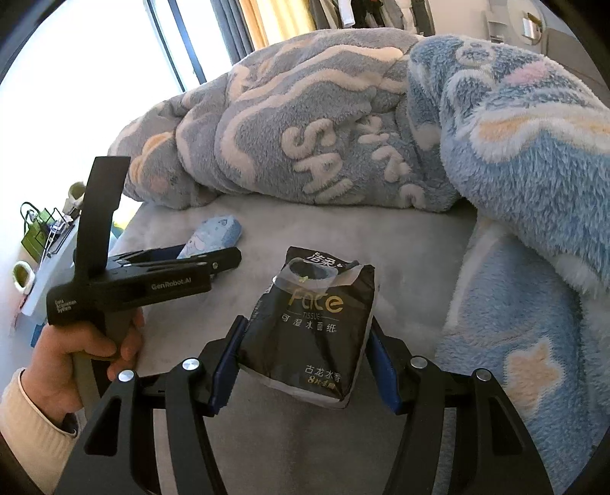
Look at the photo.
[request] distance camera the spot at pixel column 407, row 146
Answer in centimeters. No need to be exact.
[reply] ~19 cm
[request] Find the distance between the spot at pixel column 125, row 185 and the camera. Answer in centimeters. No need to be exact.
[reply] ~24 cm
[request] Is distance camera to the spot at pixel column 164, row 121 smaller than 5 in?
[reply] No
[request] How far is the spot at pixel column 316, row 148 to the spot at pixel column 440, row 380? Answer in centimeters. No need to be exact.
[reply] ~20 cm
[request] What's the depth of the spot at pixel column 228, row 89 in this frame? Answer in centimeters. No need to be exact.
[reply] ~23 cm
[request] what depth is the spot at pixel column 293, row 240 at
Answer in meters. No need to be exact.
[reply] ~0.21 m
